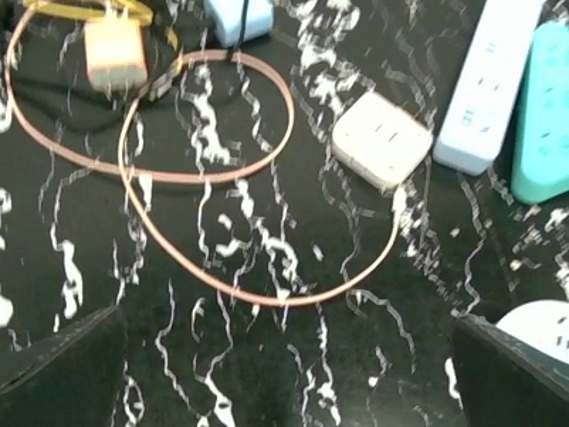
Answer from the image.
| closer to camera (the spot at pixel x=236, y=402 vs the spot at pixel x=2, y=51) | The spot at pixel x=236, y=402. |
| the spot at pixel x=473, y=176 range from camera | 17 inches. |
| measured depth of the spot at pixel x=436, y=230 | 16 inches. |
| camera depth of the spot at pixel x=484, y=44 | 17 inches. |
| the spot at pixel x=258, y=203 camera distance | 16 inches. |
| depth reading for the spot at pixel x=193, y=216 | 16 inches. |
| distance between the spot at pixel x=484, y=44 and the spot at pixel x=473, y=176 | 4 inches. |
